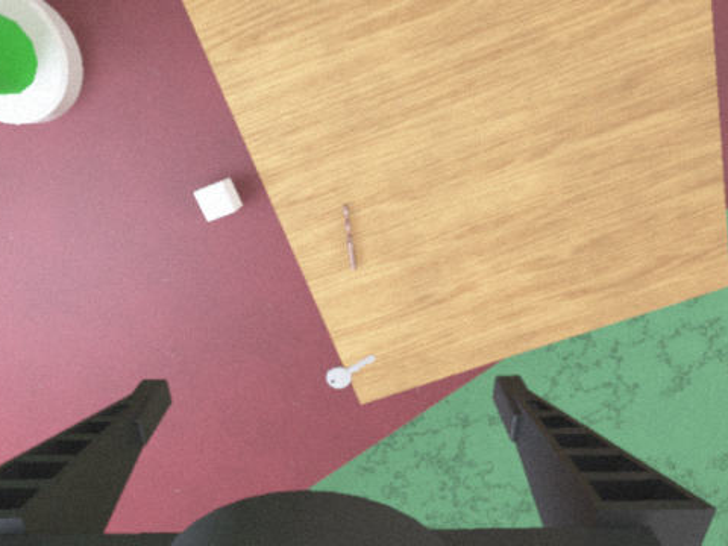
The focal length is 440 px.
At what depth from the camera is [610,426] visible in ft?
3.967

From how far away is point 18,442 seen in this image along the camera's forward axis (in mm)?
440

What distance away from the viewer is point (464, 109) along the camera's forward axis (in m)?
0.340

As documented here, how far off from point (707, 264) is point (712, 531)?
148.5 centimetres

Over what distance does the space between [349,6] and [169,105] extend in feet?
0.503

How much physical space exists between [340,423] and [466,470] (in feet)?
3.159

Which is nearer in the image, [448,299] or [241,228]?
[241,228]

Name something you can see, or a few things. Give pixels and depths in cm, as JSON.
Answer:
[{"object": "key", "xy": [345, 373], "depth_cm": 41.6}, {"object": "cube", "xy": [219, 199], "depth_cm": 33.7}]

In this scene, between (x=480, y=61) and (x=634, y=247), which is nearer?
(x=480, y=61)

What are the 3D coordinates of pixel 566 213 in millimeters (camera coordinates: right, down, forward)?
(172, -51, 370)

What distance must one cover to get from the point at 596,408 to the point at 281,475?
103.3 centimetres

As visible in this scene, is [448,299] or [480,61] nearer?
[480,61]

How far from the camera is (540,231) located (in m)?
0.375

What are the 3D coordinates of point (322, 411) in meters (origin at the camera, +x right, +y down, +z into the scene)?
(-0.041, 0.138, 0.436)

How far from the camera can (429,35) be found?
0.322 m

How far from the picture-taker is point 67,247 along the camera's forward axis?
372 mm

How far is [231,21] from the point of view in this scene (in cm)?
31.6

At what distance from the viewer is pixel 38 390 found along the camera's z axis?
41.9 cm
